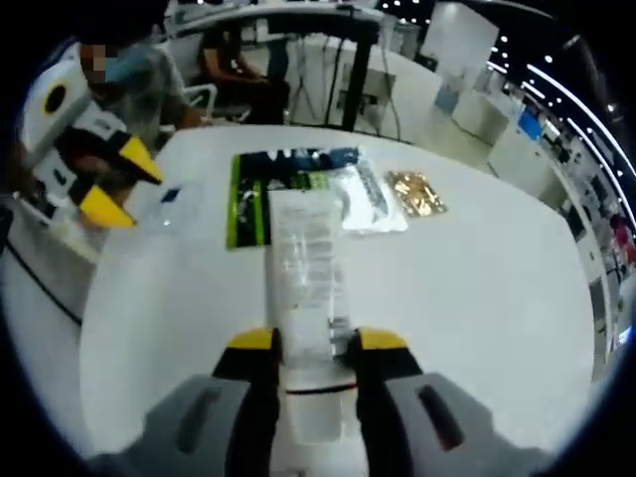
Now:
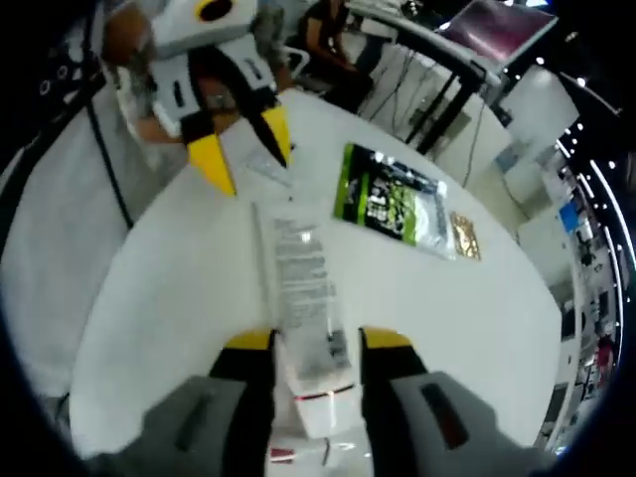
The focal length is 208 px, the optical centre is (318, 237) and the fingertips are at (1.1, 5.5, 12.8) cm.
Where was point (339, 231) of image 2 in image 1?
[236, 258]
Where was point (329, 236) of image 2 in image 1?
[229, 266]
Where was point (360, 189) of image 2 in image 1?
[253, 201]
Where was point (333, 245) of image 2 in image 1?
[235, 278]
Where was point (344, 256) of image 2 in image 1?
[247, 283]
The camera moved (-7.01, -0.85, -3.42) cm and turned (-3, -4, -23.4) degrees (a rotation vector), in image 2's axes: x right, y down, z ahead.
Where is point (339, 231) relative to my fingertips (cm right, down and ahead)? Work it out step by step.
Match in image 1: (236, 258)
Lens distortion: small
Corrected for the turn = (236, 258) rotated by (3, 4, 23.4) degrees = (253, 216)
Shift in x = 253 - 339 = -86 px
Pixels from centre = 253 - 318 = -65 px
Depth = (focal length × move right - pixels from centre × move ahead) / shift = (208 × (-7.01) - (-65) × (-3.42)) / (-86) = (-1458.08 - 222.3) / (-86) = -1680.38 / (-86) = 19.5 cm
Right of the camera = (x - centre x) × depth / focal length = (339 - 318) × 19.5 / 208 = 2.0 cm
Down from the camera = (y - centre y) × depth / focal length = (231 - 237) × 19.5 / 208 = -0.6 cm
Offset = (right, down, depth) - fingertips = (2.0, -0.6, 19.5) - (1.1, 5.5, 12.8) = (0.9, -6.1, 6.7) cm
Between the fingers? no
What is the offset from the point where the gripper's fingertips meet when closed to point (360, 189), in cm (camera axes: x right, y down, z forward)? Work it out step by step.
Match in image 1: (253, 201)
Lens distortion: small
Corrected for the turn = (253, 201) rotated by (3, 4, 23.4) degrees = (289, 171)
Shift in x = 289 - 360 = -71 px
Pixels from centre = 289 - 318 = -29 px
Depth = (focal length × move right - pixels from centre × move ahead) / shift = (208 × (-7.01) - (-29) × (-3.42)) / (-71) = (-1458.08 - 99.18) / (-71) = -1557.26 / (-71) = 21.9 cm
Right of the camera ≈ 4.6 cm
Down from the camera ≈ -5.2 cm
Offset = (right, down, depth) - fingertips = (4.6, -5.2, 21.9) - (1.1, 5.5, 12.8) = (3.5, -10.7, 9.1) cm
Between the fingers? no
